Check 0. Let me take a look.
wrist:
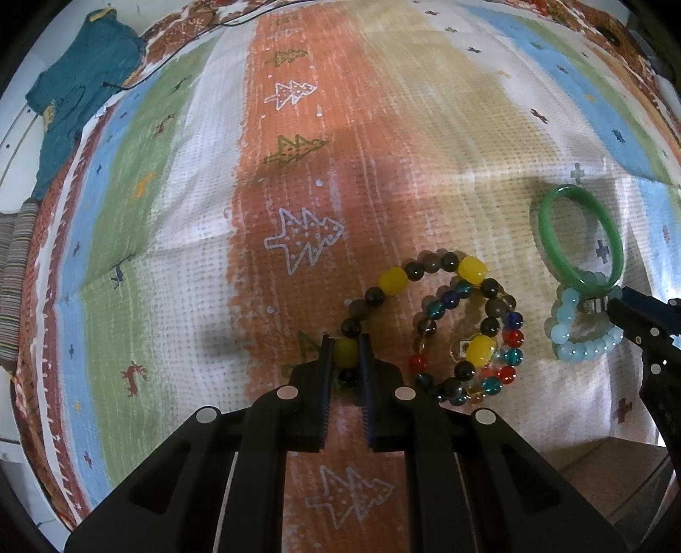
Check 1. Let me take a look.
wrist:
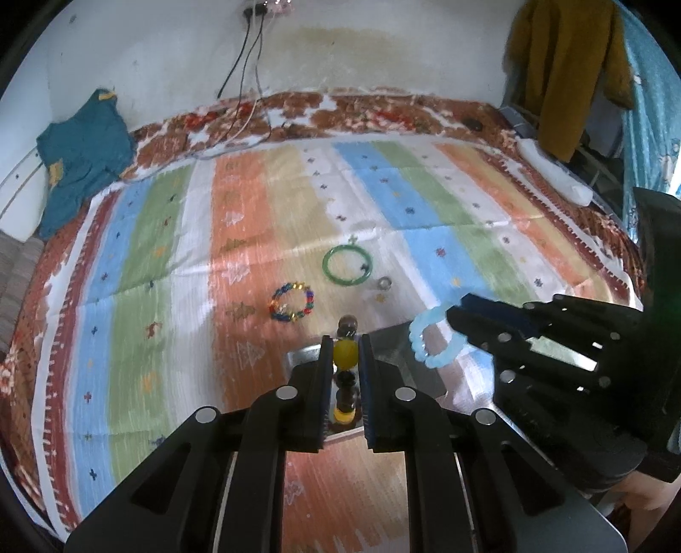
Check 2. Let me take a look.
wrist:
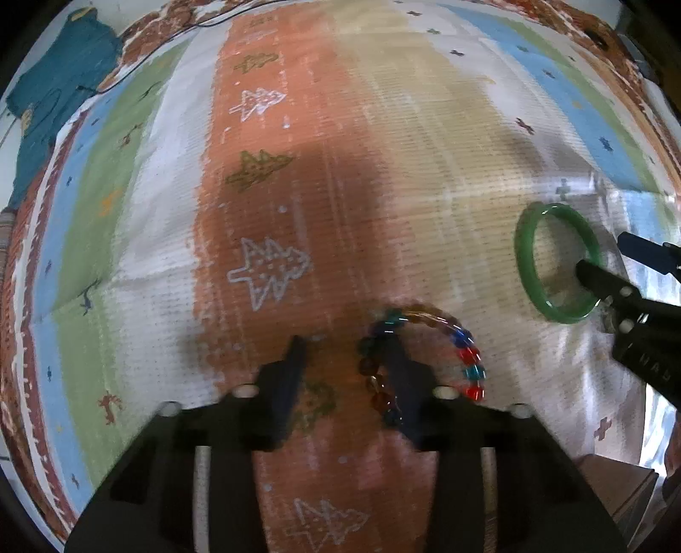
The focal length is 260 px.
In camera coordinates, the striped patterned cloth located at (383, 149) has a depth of 13.6 centimeters.
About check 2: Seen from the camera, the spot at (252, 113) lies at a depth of 15.0 centimeters.
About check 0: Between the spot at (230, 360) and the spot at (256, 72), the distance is 24.8 centimeters.
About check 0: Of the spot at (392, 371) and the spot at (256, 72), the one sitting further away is the spot at (256, 72).
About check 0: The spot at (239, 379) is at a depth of 11.7 centimeters.
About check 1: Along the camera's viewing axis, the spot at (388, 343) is 28.2 centimeters out.
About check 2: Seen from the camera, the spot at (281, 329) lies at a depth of 11.7 centimeters.
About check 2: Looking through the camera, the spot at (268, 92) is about 15.4 centimeters away.
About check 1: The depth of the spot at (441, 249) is 43.2 centimeters.
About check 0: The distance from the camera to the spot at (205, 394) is 11.7 centimeters.
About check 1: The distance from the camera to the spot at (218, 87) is 68.5 centimeters.
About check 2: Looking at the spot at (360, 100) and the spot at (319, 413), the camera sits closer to the spot at (319, 413).
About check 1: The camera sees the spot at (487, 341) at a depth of 12.3 centimeters.
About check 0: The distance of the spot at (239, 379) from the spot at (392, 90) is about 21.4 centimeters.
